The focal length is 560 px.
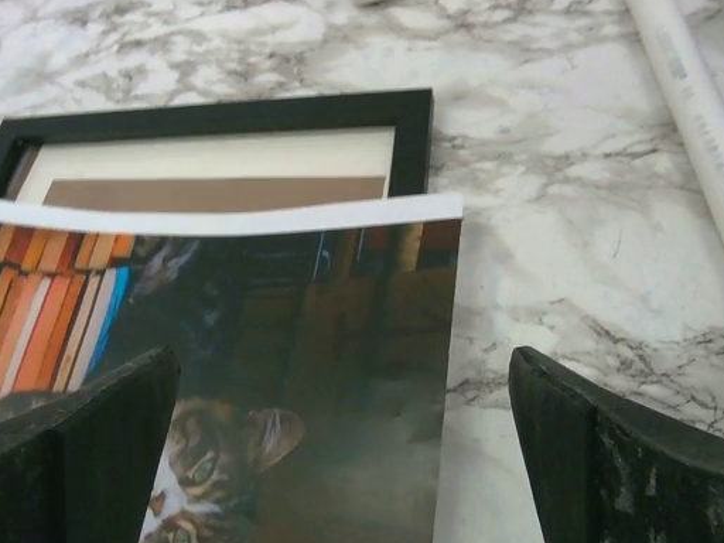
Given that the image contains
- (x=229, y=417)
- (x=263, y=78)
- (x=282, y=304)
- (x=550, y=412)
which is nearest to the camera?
(x=550, y=412)

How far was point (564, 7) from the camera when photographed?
394mm

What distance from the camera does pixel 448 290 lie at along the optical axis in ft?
0.91

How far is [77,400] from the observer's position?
0.11 meters

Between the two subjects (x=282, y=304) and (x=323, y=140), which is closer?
(x=282, y=304)

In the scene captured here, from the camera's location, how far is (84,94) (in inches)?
18.10

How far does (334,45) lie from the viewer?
42.4cm

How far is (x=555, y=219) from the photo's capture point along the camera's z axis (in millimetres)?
315

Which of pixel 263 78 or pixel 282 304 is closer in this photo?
pixel 282 304

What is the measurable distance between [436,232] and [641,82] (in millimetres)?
176

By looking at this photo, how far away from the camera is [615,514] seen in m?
0.09

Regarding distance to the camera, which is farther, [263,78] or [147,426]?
[263,78]

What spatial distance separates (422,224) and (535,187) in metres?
0.08

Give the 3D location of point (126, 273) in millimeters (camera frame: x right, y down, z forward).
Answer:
(-151, 1, 356)

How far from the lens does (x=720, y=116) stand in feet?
0.96

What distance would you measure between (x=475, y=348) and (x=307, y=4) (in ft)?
1.06

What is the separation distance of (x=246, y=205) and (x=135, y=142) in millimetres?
119

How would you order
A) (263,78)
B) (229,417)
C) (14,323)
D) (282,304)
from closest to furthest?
1. (229,417)
2. (282,304)
3. (14,323)
4. (263,78)

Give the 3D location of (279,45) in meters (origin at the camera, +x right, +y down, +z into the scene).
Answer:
(-0.065, -0.176, 0.437)

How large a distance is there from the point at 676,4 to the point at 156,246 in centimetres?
35.9

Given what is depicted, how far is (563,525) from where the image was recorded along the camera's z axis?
109 mm

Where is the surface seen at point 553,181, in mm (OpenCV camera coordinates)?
(113, -53, 328)

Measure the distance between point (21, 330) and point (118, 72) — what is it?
23.4 centimetres
